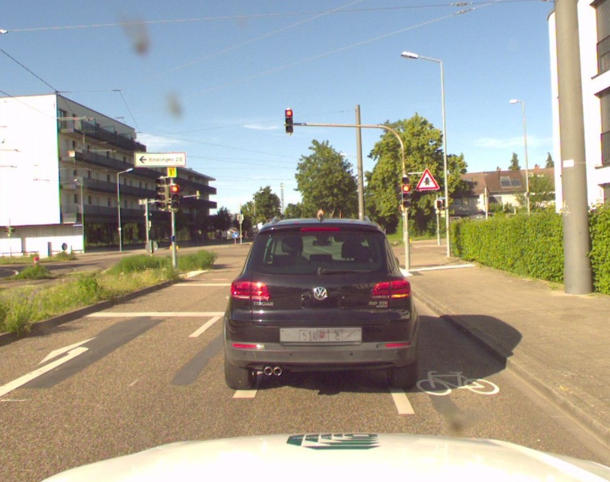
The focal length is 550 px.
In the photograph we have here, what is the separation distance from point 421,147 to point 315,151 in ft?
74.6

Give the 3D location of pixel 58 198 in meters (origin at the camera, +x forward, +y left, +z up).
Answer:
(57.66, 25.06, 4.36)

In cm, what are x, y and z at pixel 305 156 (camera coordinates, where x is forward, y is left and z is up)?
(6885, -17, 1043)

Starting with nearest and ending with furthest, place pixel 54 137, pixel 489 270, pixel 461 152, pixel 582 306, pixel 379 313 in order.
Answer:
pixel 379 313, pixel 582 306, pixel 489 270, pixel 461 152, pixel 54 137

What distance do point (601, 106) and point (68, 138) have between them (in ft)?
181

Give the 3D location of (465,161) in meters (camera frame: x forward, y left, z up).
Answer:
(50.13, -14.79, 7.26)

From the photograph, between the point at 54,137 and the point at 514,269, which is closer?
the point at 514,269

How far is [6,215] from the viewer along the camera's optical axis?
191 ft

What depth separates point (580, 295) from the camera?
10216 mm

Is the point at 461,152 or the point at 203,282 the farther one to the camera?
the point at 461,152

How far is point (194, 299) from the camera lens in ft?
41.2

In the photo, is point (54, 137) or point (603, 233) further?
point (54, 137)

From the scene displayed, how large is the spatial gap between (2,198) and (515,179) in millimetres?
60475

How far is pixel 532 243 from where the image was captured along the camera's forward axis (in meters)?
13.4

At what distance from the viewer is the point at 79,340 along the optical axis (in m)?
8.03

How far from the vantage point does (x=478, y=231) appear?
18765 millimetres

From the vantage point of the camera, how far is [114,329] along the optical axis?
8.83m

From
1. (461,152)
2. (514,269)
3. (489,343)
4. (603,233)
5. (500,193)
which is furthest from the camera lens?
(500,193)

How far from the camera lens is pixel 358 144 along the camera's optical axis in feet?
169

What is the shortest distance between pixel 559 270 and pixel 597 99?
764 cm

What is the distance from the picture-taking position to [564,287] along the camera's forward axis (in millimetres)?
11097

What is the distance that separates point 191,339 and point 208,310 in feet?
9.48

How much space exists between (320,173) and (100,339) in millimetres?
58700
